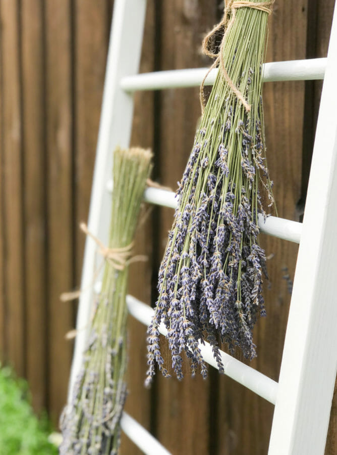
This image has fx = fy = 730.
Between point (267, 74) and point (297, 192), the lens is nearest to point (267, 74).
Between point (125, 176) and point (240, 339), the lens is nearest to point (240, 339).
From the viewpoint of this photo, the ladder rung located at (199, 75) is 1067 mm away.
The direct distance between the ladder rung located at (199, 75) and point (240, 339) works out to 390 mm.
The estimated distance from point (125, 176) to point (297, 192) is 280 mm.
